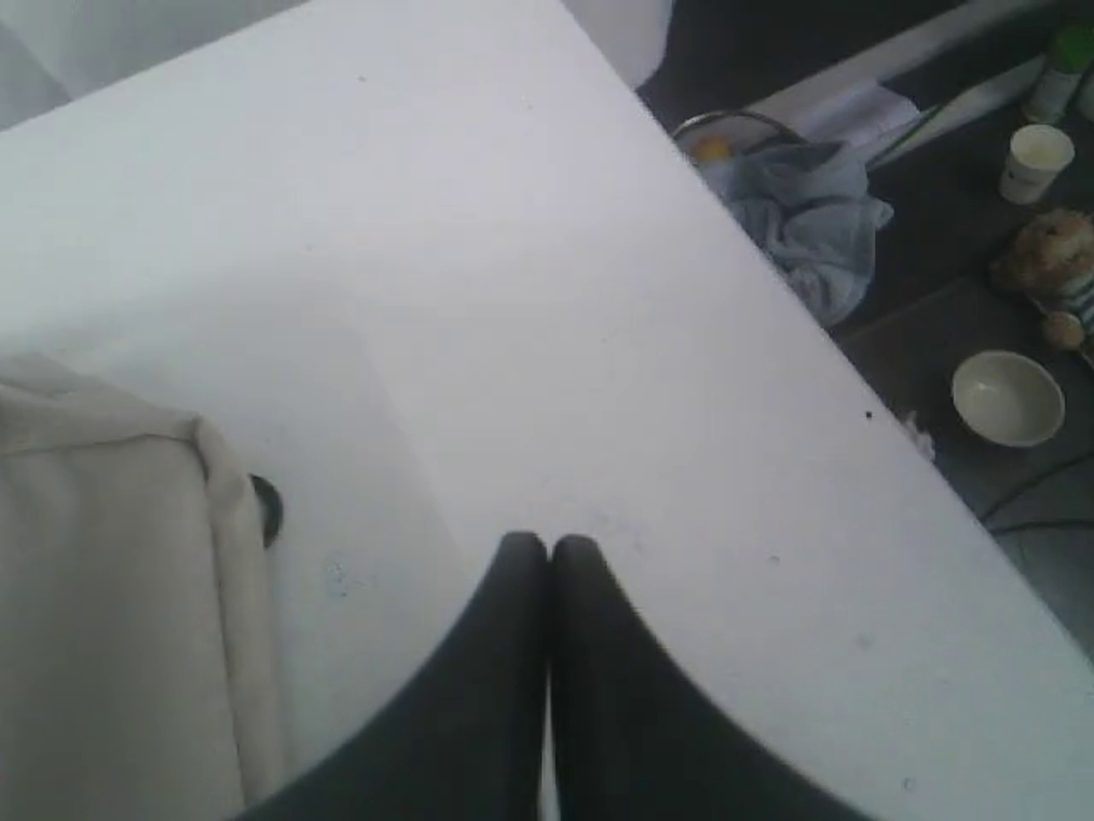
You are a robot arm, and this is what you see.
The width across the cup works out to 0.07 m.
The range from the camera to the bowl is 1.05 m.
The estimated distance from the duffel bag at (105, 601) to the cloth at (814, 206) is 0.93 m.
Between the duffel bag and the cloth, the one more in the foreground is the duffel bag.
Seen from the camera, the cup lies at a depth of 1.06 m.
